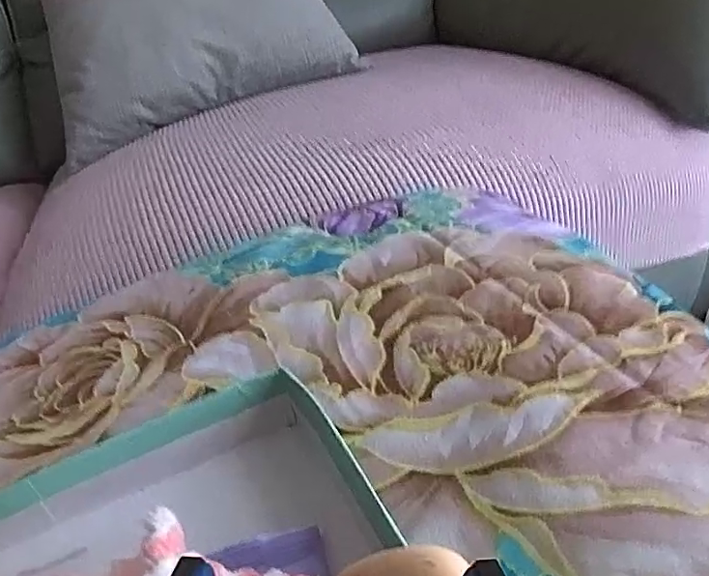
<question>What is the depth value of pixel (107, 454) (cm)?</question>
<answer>23 cm</answer>
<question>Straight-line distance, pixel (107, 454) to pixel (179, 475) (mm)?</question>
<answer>33 mm</answer>
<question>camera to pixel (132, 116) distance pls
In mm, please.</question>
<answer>703 mm</answer>
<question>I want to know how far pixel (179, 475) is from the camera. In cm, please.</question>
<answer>24 cm</answer>
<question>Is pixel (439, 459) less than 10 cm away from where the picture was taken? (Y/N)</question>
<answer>N</answer>
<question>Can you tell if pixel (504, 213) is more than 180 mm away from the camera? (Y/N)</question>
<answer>Y</answer>
